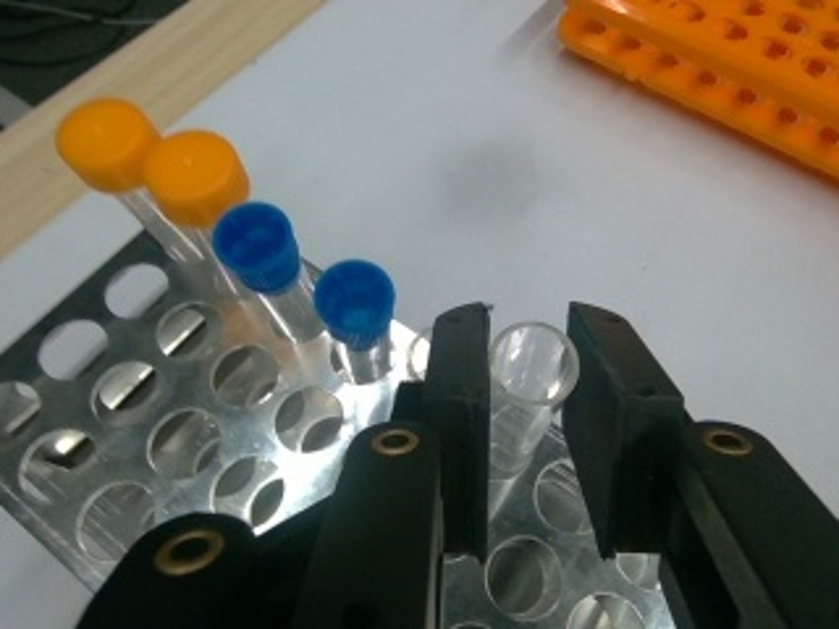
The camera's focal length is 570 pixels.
Find the distance between the blue-capped tube @ (x=352, y=294) and the camera. Answer in a sentence.
It's about 11.8 cm away.

How much jaw opening does the orange cap @ (x=197, y=184) require? Tell me briefly.
Looks like 2.0 cm.

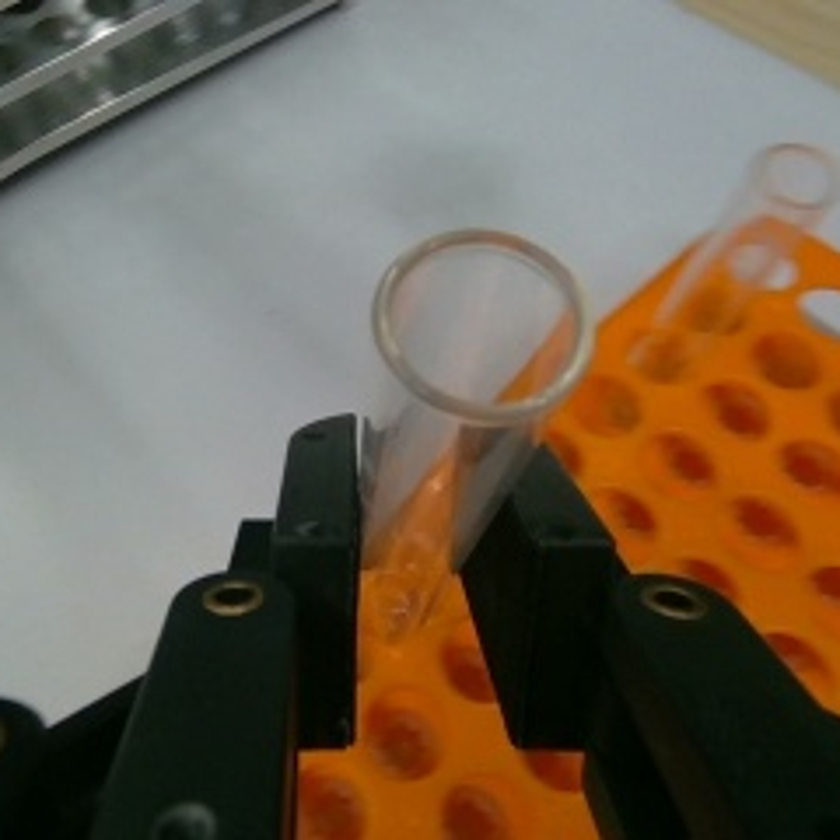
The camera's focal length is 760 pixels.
Find the distance between the tube @ (x=792, y=183) and the camera. Answer in a sentence.
It's about 14.1 cm away.

How much jaw opening does the tube @ (x=792, y=183) require? Tell me briefly.
Looks like 1.7 cm.

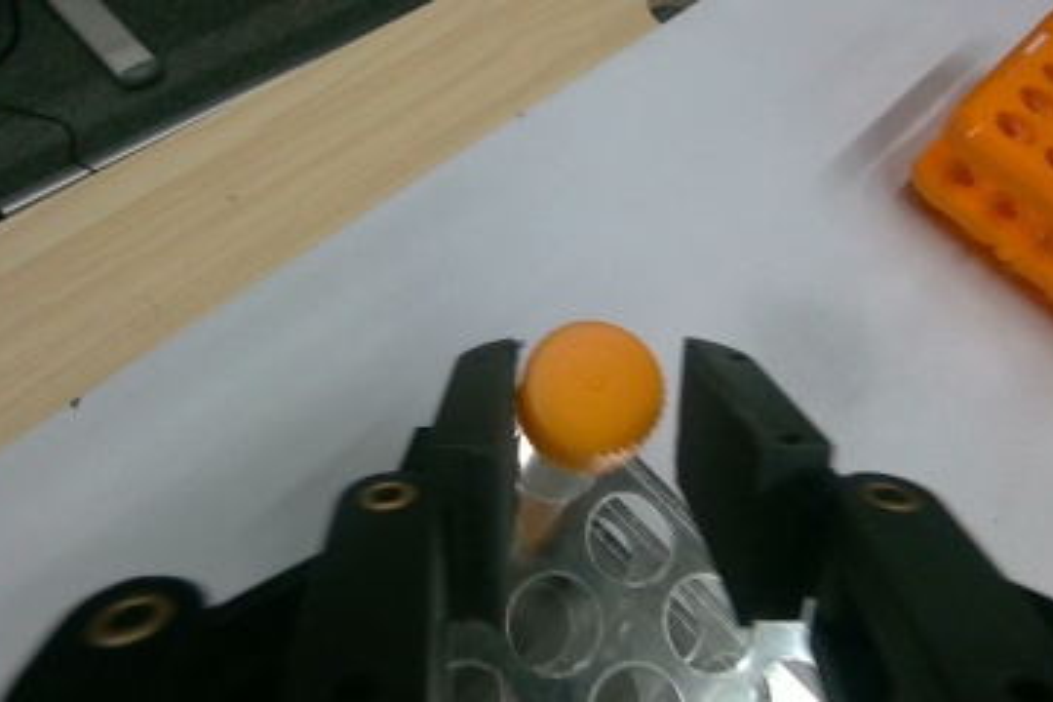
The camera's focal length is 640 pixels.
Find the distance between the orange cap and the camera. Answer in a sentence.
It's about 7.4 cm away.

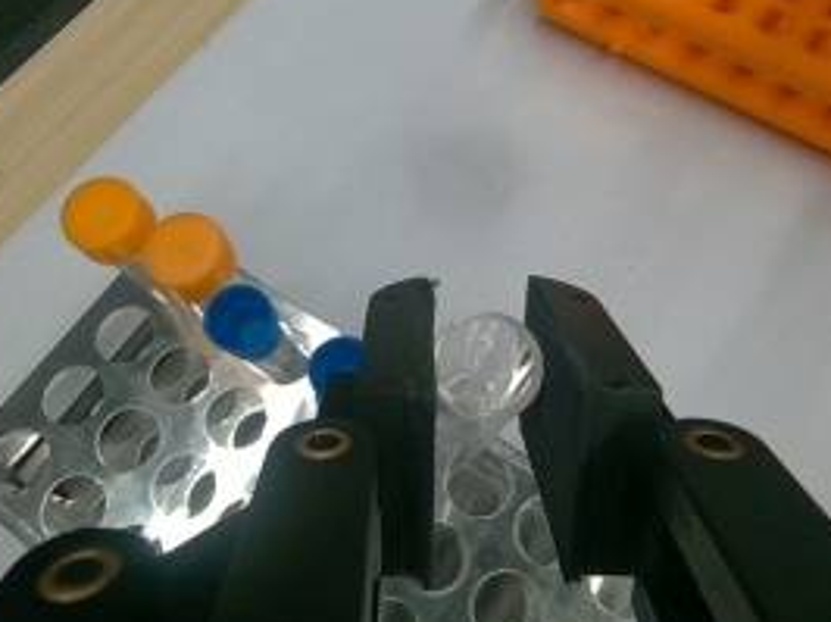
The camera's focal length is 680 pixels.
Find the distance between the orange cap @ (x=189, y=248) and the camera. Answer in a sentence.
It's about 16.5 cm away.

